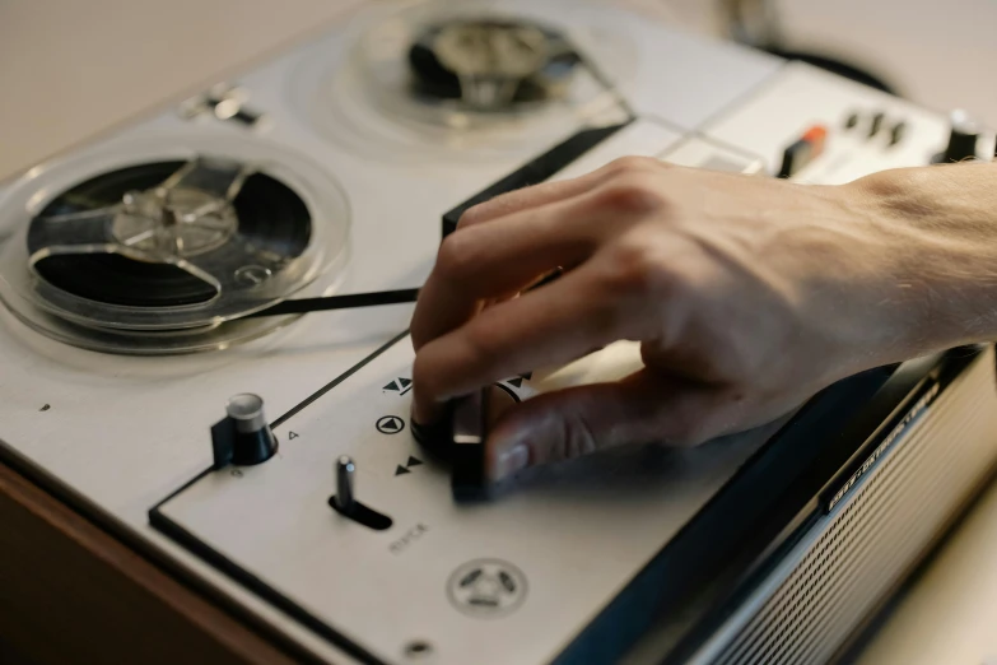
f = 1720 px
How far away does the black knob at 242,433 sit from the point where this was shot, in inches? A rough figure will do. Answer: Approx. 19in.
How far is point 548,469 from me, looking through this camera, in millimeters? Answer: Approx. 488mm.
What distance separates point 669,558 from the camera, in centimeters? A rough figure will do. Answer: Approx. 47cm.
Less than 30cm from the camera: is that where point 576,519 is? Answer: No.
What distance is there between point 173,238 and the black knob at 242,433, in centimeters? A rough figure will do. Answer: Approx. 12cm.
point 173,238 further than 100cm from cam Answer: No.
